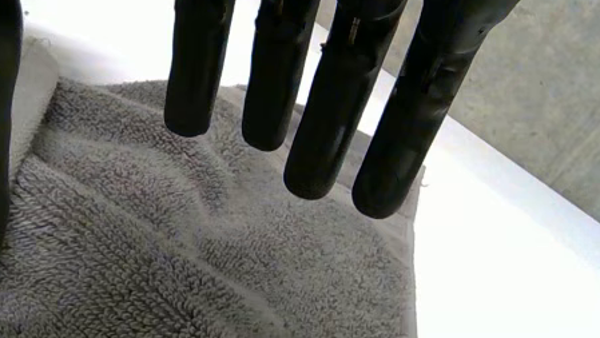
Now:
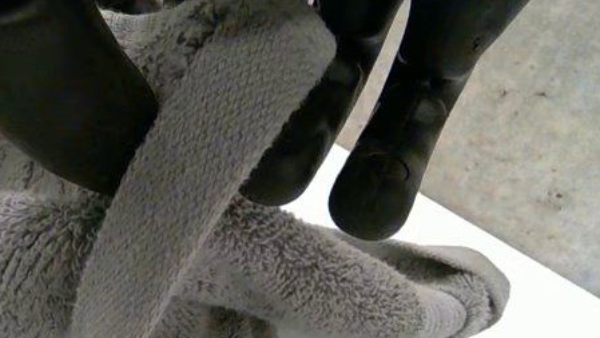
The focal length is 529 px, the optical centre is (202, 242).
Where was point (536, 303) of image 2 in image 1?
out of view
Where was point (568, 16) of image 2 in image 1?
out of view
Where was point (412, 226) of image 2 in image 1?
[598, 263]
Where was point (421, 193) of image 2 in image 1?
out of view
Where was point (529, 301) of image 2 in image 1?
out of view
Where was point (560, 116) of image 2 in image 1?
out of view
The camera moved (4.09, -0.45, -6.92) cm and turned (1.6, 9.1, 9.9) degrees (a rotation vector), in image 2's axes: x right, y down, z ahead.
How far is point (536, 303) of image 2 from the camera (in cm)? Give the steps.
In image 1: out of view, so can't triangulate
Depth by eye ≈ 51.3 cm
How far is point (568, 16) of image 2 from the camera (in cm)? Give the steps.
In image 1: out of view, so can't triangulate
Depth by eye ≈ 56.4 cm
